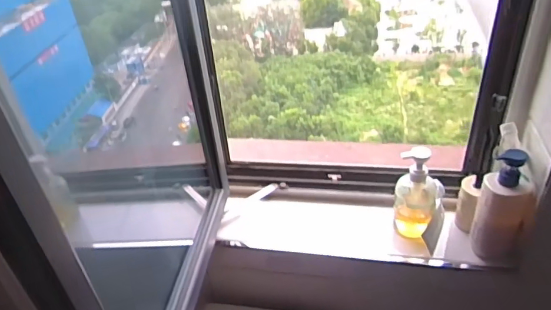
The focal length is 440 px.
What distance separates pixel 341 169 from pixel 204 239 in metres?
0.385

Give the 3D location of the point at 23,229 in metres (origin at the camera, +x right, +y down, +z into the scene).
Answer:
(-0.198, 0.058, 0.322)

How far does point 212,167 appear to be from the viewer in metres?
0.907

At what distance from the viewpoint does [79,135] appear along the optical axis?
0.977 m

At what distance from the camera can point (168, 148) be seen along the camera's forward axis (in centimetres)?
103.4

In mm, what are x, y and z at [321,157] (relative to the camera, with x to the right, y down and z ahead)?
(117, 10, 1204)

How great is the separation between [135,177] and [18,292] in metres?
0.704

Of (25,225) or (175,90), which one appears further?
(175,90)

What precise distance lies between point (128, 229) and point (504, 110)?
0.866 meters

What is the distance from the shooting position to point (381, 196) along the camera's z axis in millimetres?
955

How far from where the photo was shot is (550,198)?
75.6 centimetres

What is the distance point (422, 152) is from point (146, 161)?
61.7 cm

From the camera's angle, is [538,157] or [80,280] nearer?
[80,280]

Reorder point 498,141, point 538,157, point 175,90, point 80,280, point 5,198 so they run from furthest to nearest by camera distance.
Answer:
point 175,90 > point 498,141 > point 538,157 > point 80,280 > point 5,198

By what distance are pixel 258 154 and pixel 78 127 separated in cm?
48.1

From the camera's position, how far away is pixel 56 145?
97.2cm

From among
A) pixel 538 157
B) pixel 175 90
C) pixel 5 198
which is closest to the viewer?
pixel 5 198

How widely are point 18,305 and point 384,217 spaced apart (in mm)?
744

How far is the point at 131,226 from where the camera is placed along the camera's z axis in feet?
3.518

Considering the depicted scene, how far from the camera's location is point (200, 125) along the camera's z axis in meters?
0.863

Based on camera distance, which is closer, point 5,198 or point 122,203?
point 5,198

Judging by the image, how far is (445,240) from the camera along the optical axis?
0.967m

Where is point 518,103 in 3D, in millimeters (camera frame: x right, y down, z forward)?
(426, -88, 829)
